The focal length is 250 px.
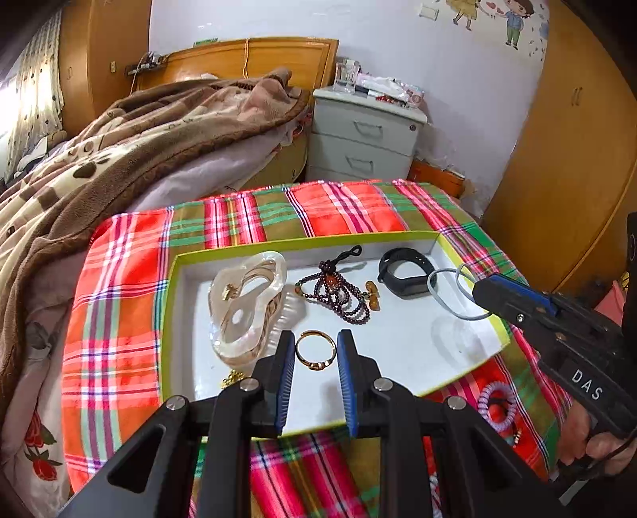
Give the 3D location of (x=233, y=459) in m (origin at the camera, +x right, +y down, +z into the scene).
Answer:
(-0.020, 0.047, 0.046)

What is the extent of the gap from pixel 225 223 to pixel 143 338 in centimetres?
15.5

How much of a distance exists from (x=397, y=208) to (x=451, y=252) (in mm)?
116

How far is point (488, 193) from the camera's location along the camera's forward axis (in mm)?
1110

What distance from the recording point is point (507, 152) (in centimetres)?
90.5

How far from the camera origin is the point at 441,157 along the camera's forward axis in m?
0.984

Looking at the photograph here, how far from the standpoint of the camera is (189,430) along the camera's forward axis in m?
0.060

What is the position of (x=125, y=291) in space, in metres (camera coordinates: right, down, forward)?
(-0.185, 0.017, 0.186)

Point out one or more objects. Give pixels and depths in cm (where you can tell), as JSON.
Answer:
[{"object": "gold ring", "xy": [315, 350]}, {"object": "dark bead bracelet", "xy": [339, 291]}, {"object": "brown blanket", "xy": [139, 140]}, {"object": "black wristband", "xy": [406, 271]}, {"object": "grey nightstand", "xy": [362, 136], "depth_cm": 75.5}, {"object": "lilac spiral hair tie", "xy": [498, 403]}]

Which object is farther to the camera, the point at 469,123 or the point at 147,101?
the point at 469,123

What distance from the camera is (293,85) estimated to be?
0.933 m

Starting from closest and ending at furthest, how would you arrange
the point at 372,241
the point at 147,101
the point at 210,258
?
the point at 210,258 < the point at 372,241 < the point at 147,101

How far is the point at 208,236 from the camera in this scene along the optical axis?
0.815 feet

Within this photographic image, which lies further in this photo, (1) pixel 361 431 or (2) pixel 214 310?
(2) pixel 214 310

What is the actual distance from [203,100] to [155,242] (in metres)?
0.889

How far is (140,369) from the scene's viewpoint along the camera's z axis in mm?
148

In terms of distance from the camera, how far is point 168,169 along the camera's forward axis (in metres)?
0.378

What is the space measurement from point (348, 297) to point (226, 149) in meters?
0.462
